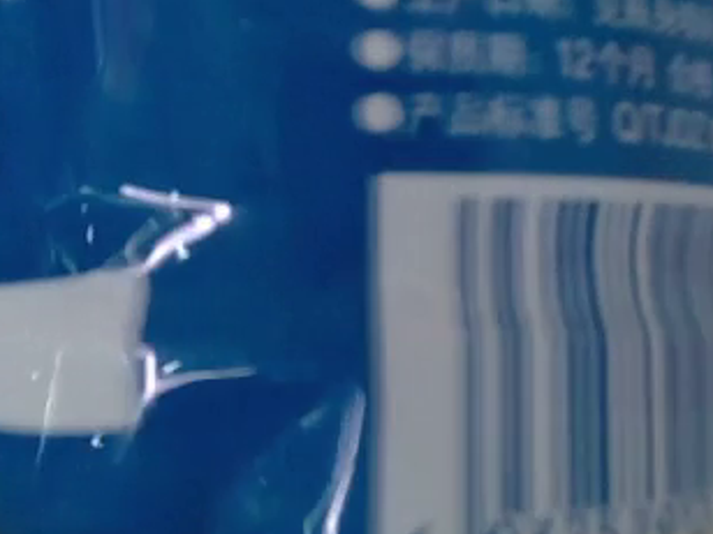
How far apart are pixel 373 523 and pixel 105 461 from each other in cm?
1.8

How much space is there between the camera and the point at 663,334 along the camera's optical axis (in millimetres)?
70

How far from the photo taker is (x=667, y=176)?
0.235 ft

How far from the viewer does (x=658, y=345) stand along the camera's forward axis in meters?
0.07

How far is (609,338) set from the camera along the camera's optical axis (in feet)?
0.22

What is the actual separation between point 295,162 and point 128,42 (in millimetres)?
14

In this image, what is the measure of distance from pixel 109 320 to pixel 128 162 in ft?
0.04

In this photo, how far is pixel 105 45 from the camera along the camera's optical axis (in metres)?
0.06

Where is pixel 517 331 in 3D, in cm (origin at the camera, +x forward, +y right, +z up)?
(6.3, 1.1, -0.4)

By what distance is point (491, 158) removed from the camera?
63 millimetres

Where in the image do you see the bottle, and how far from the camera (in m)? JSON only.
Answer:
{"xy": [332, 121], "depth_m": 0.060}

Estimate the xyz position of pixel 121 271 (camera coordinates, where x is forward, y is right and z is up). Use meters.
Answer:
(0.061, -0.016, 0.000)

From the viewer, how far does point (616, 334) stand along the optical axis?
0.221 ft

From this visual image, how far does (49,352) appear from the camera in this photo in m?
0.06

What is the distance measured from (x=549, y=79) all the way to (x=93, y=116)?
32 mm
